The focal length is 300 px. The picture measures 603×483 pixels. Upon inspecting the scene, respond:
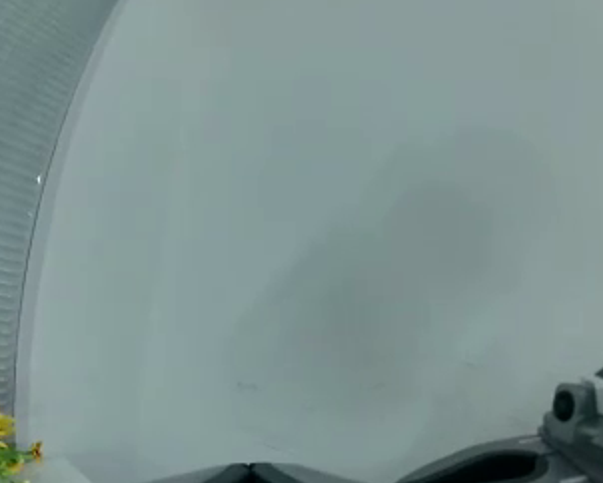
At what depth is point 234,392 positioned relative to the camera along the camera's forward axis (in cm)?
51.0

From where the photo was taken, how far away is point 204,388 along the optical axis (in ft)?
1.755

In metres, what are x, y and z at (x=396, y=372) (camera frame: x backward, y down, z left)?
(-0.432, 0.192, -0.151)

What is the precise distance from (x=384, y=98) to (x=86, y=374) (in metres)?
0.792

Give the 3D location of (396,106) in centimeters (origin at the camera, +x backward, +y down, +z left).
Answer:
(-55.0, -24.6, -17.5)

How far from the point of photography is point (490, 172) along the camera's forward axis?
465 millimetres

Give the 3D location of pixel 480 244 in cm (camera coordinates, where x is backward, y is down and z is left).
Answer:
(-44.4, -0.3, -26.9)

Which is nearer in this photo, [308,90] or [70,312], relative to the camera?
[70,312]

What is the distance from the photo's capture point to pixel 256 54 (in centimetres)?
72.2

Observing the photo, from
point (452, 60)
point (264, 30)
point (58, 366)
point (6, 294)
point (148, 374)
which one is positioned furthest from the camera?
point (264, 30)

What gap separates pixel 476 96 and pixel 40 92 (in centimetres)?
77.8

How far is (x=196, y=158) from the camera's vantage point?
70.8 centimetres

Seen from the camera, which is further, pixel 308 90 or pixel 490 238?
pixel 308 90

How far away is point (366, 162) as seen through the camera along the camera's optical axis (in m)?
0.544

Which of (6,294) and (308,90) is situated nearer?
(6,294)

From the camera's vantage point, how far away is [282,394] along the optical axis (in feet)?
1.574

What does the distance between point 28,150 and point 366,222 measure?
612 millimetres

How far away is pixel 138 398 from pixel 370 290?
57.8cm

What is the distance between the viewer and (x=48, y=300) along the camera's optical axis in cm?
41.7

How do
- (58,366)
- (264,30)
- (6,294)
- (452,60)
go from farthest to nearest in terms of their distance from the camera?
(264,30)
(452,60)
(58,366)
(6,294)

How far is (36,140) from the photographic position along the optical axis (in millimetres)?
426

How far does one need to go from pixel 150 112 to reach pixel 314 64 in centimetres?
39.1

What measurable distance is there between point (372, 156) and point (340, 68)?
22.4cm
